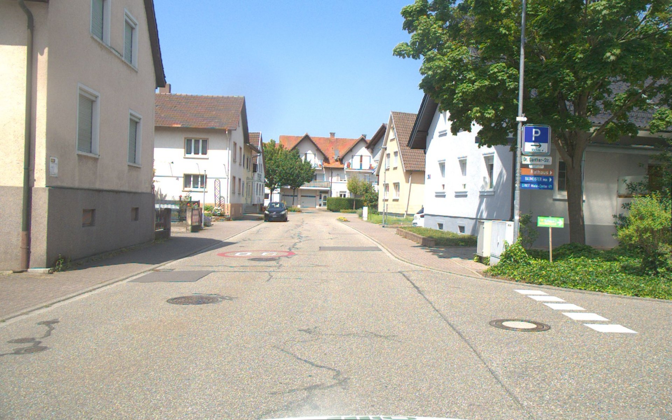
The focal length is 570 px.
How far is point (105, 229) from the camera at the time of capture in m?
14.5

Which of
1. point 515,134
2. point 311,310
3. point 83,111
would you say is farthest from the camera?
point 515,134

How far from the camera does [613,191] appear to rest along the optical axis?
2099 centimetres

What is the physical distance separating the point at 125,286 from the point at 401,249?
408 inches

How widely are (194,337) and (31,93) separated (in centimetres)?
730

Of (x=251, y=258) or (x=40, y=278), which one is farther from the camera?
(x=251, y=258)

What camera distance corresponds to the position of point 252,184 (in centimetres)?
6239

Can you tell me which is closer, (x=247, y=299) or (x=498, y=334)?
(x=498, y=334)

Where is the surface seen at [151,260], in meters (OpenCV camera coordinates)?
(-5.01, 1.35, 14.88)

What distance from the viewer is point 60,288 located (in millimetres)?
9813

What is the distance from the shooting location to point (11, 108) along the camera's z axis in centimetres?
1119

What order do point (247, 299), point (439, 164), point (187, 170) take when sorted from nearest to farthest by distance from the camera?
point (247, 299)
point (439, 164)
point (187, 170)

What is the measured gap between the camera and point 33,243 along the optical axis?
11.2 meters

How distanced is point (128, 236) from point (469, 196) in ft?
44.8

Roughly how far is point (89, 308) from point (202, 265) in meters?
5.93

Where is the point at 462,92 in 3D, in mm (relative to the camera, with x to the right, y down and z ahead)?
(2874, -2591, 13452)

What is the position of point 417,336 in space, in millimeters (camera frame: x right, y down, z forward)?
(885, 1456, 6641)

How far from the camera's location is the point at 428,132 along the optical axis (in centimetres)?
2818

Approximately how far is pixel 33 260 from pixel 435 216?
19206mm

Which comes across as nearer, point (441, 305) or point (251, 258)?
point (441, 305)

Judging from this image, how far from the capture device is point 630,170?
21.1 m

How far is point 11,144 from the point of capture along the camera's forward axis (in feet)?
36.8

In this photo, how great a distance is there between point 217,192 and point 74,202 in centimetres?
2839
